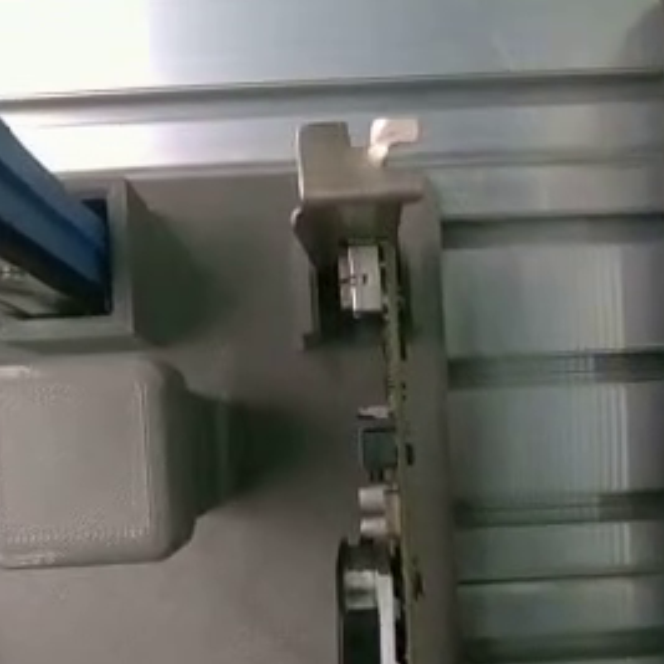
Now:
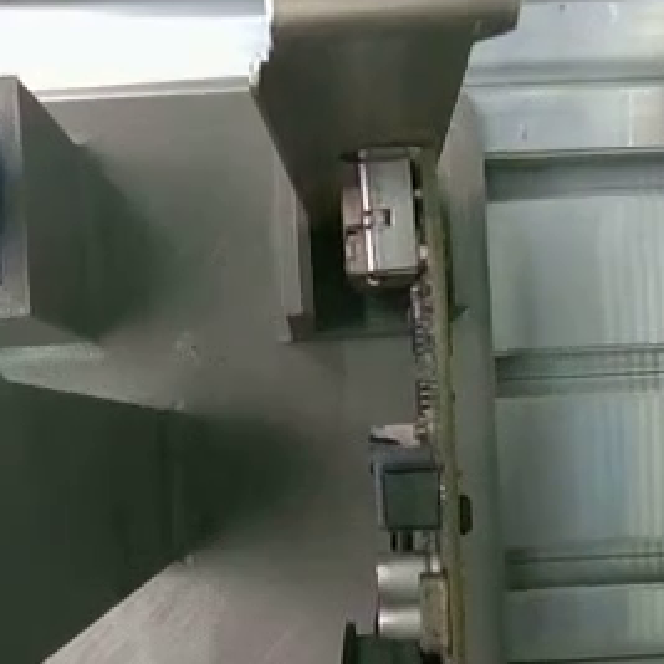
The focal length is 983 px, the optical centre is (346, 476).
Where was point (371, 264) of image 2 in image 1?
[355, 305]
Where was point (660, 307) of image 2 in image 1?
[567, 324]
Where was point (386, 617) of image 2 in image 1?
[365, 525]
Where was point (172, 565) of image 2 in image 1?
[215, 509]
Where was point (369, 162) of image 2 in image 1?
[353, 246]
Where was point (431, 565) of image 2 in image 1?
[392, 487]
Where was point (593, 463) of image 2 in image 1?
[519, 437]
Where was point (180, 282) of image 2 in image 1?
[224, 307]
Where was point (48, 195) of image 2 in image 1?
[140, 251]
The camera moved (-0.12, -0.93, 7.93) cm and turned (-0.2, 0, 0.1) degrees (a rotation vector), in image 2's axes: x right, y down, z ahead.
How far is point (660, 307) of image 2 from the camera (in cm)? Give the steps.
In image 1: (567, 324)
Lens distortion: small
With the camera's turn undone = (567, 324) rotated by (0.2, 0, -0.1) degrees = (567, 320)
Disparity in x = 567 - 660 = -93 px
Pixels from centre = 567 - 346 = 221 px
Depth = (focal length * move right - pixels from centre * move ahead) / disparity = (983 * (-0.12) - 221 * 7.93) / (-93) = (-117.96 - 1752.53) / (-93) = -1870.49 / (-93) = 20.1 cm
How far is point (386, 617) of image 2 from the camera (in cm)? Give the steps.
In image 1: (365, 525)
Lens distortion: small
With the camera's turn undone = (365, 525) rotated by (0.2, 0, -0.1) degrees = (365, 522)
Disparity in y = 522 - 617 = -95 px
Pixels from centre = 522 - 476 = 46 px
Depth = (focal length * move down - pixels from centre * move ahead) / disparity = (983 * (-0.93) - 46 * 7.93) / (-95) = (-914.19 - 364.78) / (-95) = -1278.97 / (-95) = 13.5 cm
